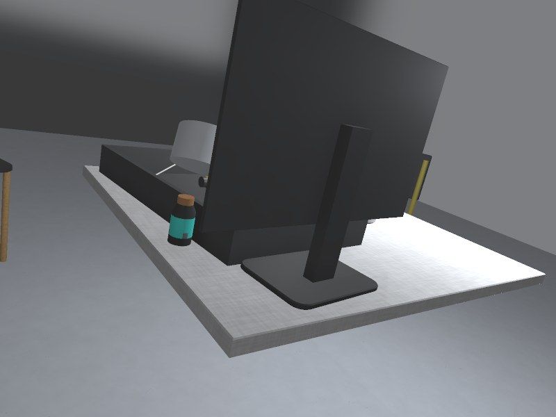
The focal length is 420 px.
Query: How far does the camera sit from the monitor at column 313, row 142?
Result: around 2.1ft
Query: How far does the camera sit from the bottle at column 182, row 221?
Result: around 2.5ft
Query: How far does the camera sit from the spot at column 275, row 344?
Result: around 1.9ft
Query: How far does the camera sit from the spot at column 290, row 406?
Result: around 4.8ft
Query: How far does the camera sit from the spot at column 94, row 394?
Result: around 4.4ft
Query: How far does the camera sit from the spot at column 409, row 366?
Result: around 6.1ft
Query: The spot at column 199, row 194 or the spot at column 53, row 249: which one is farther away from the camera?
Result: the spot at column 53, row 249
